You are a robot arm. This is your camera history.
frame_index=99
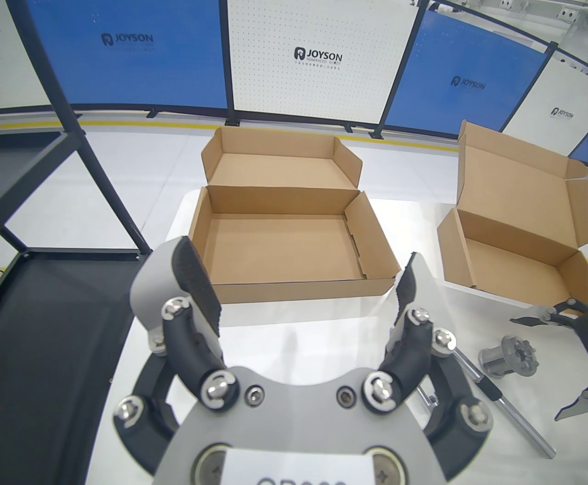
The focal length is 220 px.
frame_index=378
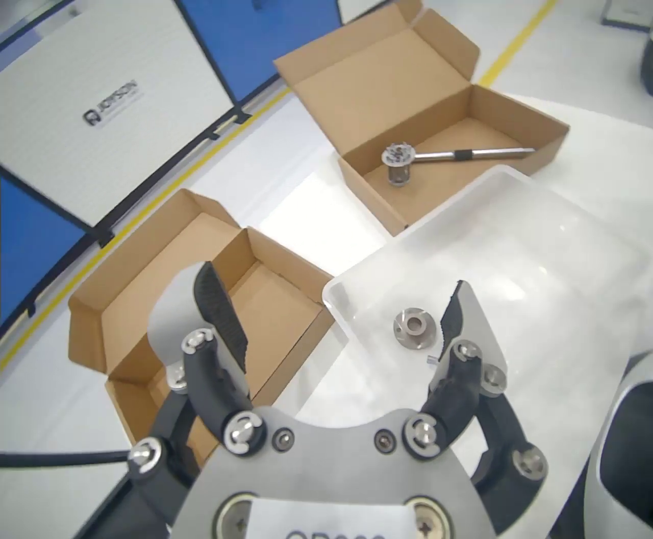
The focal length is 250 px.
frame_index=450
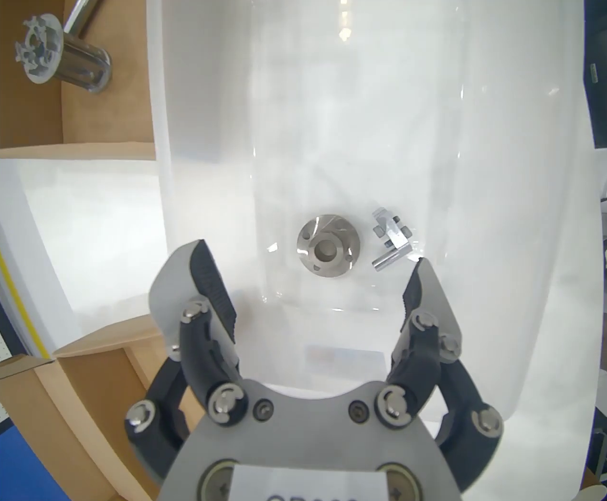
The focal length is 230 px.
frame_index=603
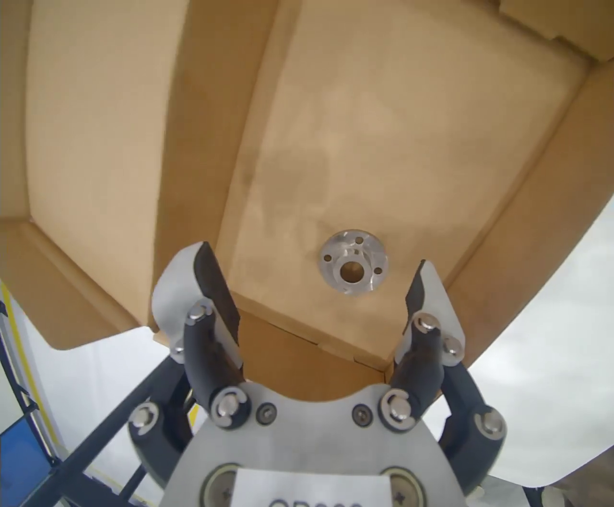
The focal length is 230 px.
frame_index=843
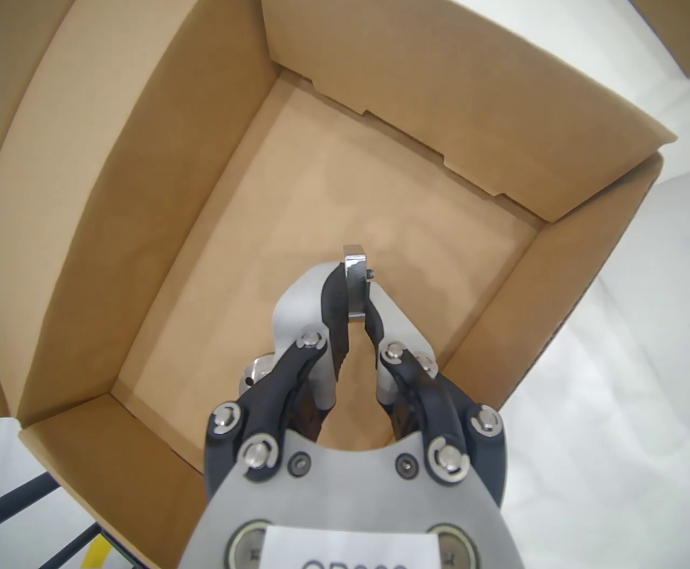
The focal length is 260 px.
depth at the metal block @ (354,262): 13cm
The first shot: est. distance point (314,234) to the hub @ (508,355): 36cm
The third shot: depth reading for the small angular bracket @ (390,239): 19cm
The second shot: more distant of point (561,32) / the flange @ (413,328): point (561,32)
